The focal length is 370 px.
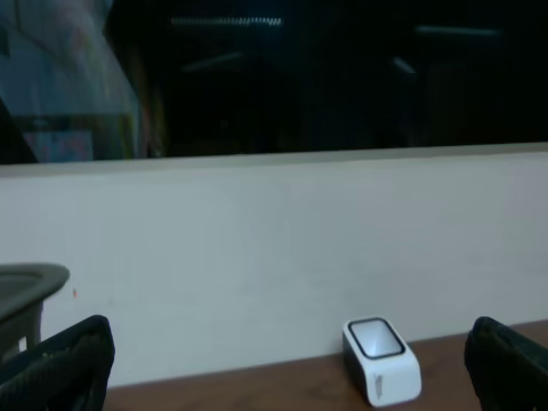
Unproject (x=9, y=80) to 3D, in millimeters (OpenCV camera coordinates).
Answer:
(-407, -193, 580)

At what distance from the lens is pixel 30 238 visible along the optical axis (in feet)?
1.905

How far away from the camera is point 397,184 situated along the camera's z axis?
0.674 meters

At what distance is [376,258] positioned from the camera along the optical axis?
68.0 cm

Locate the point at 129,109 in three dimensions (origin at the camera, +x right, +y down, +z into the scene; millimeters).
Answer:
(-235, -157, 611)

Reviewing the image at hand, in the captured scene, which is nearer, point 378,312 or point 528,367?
point 528,367

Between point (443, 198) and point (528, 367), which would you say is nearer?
point (528, 367)

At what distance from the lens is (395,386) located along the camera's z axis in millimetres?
527

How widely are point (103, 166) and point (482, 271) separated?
0.725m

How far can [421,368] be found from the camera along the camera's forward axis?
0.620 m

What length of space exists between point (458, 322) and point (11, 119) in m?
0.870

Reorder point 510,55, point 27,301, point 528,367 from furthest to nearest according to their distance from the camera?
point 510,55 > point 27,301 > point 528,367

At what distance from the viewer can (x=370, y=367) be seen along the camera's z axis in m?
0.528

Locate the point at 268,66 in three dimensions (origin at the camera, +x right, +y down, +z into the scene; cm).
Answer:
(-0.8, -23.9, 64.0)

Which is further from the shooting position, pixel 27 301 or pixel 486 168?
pixel 486 168

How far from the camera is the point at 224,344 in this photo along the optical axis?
0.646m

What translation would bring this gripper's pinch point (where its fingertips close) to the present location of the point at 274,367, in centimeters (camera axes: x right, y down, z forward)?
(-0.1, 25.2, 55.9)

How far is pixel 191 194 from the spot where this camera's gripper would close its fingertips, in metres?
0.539

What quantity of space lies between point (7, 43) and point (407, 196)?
70.1 centimetres

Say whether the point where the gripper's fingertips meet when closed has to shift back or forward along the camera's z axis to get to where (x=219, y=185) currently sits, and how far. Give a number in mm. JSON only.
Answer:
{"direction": "forward", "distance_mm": 526}

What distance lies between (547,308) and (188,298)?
2.429ft

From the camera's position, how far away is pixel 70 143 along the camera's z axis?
0.601 metres

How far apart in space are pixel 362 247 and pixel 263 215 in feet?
0.634

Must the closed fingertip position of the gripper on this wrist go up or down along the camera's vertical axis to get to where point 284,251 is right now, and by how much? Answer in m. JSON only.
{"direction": "down", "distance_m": 0.047}

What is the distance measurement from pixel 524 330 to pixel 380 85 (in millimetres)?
571

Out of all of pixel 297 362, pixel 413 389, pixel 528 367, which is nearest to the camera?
pixel 528 367

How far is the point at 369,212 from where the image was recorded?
0.670 meters
